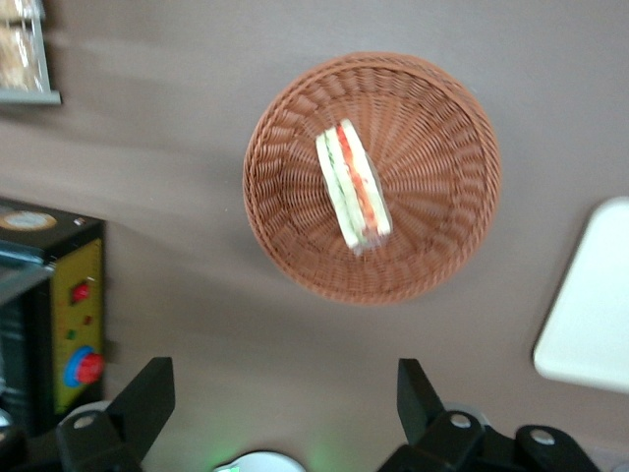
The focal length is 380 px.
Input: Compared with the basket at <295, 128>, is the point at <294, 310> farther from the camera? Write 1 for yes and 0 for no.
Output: 1
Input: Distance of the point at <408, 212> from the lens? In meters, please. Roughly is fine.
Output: It's 0.48 meters away.
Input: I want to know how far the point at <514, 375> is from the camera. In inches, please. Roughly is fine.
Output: It's about 22 inches away.
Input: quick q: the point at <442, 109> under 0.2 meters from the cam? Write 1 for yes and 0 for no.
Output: 0
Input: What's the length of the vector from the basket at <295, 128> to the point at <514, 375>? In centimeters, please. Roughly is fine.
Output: About 48 centimeters apart.
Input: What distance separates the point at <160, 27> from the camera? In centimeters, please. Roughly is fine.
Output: 45 centimeters, roughly.
